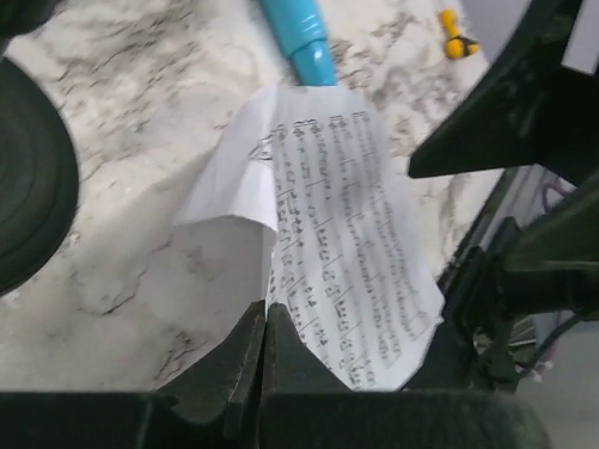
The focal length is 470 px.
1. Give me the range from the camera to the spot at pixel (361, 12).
42.8 centimetres.
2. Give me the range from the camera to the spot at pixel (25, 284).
18.2 centimetres.
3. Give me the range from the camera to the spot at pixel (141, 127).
23.9 centimetres.
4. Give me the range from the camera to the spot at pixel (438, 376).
36.7 centimetres.
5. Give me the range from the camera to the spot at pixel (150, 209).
23.0 centimetres.
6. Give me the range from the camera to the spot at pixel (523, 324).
49.7 centimetres.
